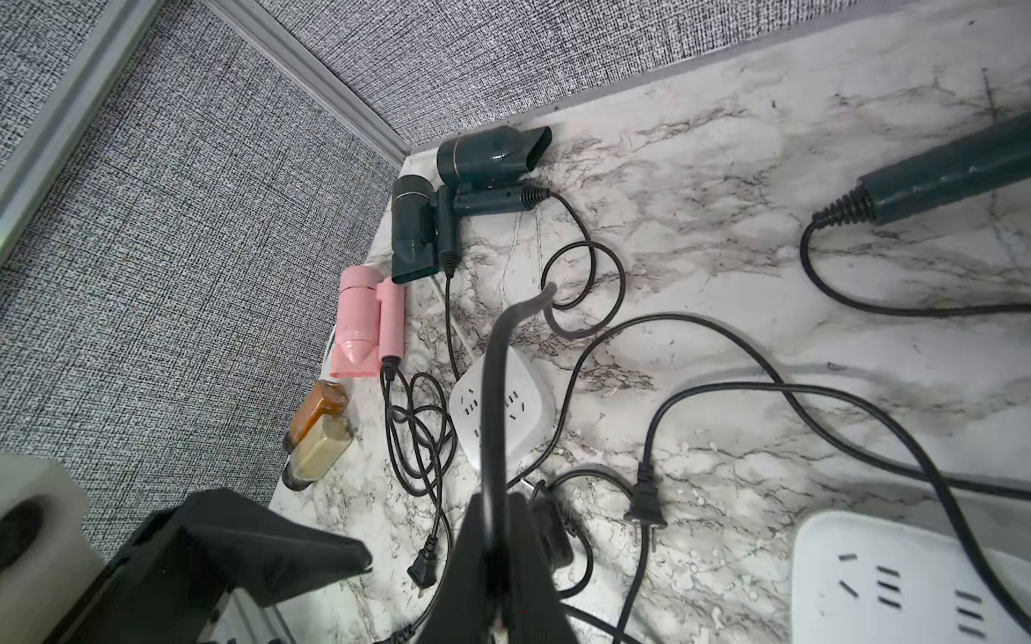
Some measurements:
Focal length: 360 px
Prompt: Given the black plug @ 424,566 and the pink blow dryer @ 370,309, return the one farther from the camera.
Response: the pink blow dryer

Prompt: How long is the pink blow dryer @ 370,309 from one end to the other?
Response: 15.8 centimetres

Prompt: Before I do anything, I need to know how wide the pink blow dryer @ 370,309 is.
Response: 9.7 centimetres

